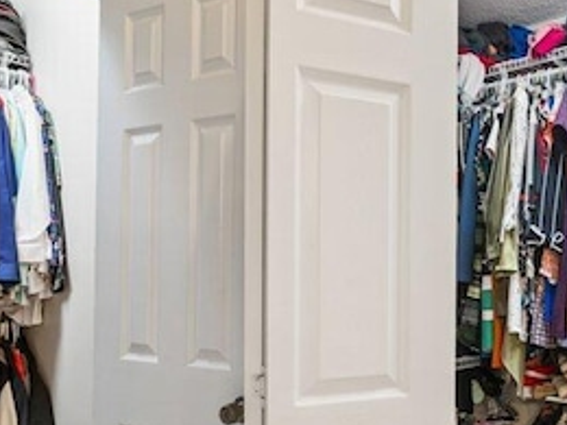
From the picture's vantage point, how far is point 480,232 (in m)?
2.24

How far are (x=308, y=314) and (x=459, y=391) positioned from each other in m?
1.50

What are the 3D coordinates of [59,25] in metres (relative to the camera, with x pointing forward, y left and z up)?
(2.79, 0.81, 0.71)

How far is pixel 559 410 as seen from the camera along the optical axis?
2202 millimetres

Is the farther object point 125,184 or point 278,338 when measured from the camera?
point 125,184

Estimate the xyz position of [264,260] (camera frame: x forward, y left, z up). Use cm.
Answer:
(117, 2, -9)

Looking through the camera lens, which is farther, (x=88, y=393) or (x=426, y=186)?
(x=88, y=393)

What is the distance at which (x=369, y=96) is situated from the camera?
1.27 meters

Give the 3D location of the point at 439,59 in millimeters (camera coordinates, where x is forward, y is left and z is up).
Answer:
(1340, -343, 332)

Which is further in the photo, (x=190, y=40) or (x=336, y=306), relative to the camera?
(x=190, y=40)

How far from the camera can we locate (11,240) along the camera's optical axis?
2.52 meters

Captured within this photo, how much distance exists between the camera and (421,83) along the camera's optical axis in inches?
51.8

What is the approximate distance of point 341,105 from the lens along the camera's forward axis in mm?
1246

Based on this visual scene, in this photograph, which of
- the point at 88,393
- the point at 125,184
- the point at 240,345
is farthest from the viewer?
the point at 88,393

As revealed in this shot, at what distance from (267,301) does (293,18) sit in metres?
0.52

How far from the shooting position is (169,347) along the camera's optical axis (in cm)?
168

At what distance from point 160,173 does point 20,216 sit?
995 millimetres

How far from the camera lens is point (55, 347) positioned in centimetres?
275

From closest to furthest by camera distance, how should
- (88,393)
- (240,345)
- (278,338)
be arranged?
1. (278,338)
2. (240,345)
3. (88,393)

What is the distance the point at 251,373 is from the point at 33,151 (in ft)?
5.75

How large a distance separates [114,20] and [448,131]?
1025mm

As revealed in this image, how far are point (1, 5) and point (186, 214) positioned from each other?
1.74m

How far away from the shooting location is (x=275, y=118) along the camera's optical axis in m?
1.18
